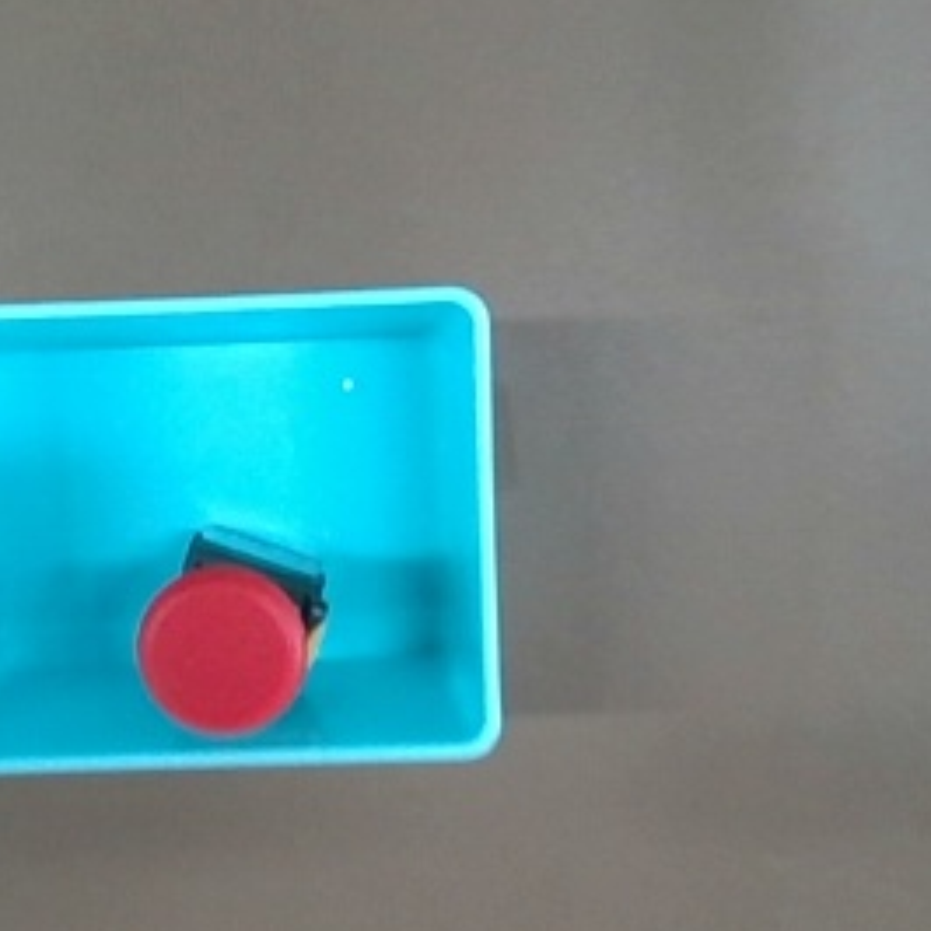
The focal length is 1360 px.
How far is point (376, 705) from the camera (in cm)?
34.6
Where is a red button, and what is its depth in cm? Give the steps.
Position in the image: (222, 635)
Endpoints: (138, 649), (306, 649)
Size in the image = 306 - 138 = 168 px
Actual size: about 3.7 cm
Depth = focal length * actual size / size in the image = 1360 * 3.7 / 168 = 30.0 cm
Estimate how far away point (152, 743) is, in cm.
32.4
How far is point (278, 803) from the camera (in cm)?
39.0
